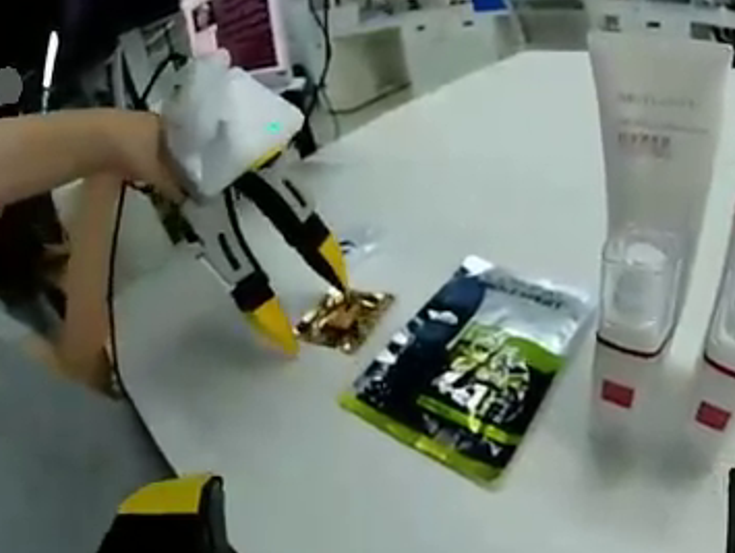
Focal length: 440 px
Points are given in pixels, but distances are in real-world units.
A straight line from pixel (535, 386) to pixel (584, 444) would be 48mm long.
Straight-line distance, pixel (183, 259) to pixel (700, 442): 567mm.
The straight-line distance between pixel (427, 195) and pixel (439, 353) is 238mm.
